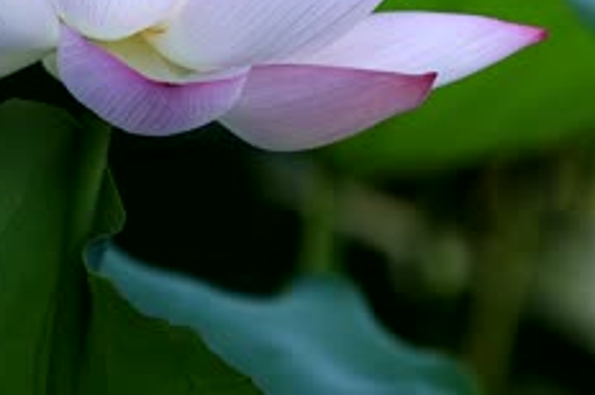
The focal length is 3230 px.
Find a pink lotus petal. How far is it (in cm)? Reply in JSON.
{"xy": [424, 44], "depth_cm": 99.7}
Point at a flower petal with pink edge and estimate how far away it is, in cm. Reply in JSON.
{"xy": [285, 1], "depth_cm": 94.6}
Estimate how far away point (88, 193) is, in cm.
101.9
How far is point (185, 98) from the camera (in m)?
0.945
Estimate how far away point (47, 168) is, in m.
1.020
